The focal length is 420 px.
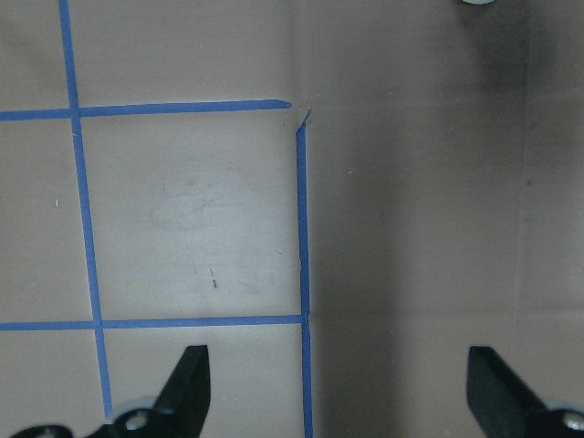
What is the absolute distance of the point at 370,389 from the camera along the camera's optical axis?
0.49m

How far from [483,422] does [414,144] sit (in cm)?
35.3

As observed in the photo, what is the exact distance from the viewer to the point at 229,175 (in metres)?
0.45

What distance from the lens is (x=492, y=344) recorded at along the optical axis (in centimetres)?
48.2

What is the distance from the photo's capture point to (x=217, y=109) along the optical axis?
44.3 centimetres

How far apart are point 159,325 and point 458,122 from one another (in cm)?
39.7

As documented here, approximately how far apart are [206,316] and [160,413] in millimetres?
381

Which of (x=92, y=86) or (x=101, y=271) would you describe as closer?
(x=92, y=86)

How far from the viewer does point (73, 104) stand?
44.3 cm

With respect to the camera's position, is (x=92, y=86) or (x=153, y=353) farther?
(x=153, y=353)

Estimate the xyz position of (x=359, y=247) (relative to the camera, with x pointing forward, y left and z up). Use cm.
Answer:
(46.5, -7.0, -3.3)

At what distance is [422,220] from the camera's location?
18.14 inches

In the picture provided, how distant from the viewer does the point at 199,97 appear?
0.44 meters

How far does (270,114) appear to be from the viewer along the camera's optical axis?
444mm

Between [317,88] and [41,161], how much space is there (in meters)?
0.30

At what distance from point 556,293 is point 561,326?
40mm

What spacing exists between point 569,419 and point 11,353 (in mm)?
561

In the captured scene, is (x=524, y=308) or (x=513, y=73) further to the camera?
(x=524, y=308)

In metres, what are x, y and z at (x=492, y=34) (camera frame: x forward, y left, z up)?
(0.431, -0.201, 0.188)

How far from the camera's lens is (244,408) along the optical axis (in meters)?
0.50

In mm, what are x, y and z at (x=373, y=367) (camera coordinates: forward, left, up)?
(487, -90, -172)
